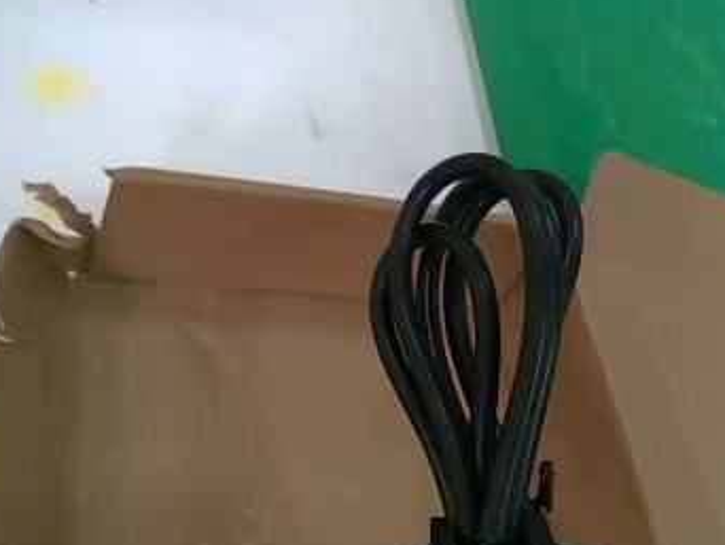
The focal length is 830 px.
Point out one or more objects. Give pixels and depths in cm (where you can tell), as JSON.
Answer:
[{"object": "cord", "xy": [480, 321]}, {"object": "box floor", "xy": [191, 490], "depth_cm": 27.8}]

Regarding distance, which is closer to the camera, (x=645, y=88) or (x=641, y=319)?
(x=641, y=319)

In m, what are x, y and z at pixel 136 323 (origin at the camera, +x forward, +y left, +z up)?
(0.299, 0.078, -0.018)

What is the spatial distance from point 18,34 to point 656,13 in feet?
1.34

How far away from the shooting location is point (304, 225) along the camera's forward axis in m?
0.30

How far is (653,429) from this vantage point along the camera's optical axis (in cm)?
31.1

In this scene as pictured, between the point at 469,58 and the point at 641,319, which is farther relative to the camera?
the point at 469,58

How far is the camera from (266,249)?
0.31m

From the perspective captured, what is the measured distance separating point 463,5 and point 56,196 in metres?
0.30

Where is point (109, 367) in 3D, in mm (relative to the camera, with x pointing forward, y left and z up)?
(287, 84, -32)

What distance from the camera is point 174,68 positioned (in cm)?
37.7

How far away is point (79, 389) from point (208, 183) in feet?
0.26

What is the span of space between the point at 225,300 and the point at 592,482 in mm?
154

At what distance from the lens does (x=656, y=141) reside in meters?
0.47

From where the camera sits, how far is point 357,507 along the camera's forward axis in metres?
0.30

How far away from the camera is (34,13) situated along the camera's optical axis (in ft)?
1.19

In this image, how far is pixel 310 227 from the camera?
30.3 cm

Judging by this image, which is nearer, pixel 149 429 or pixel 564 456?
pixel 149 429
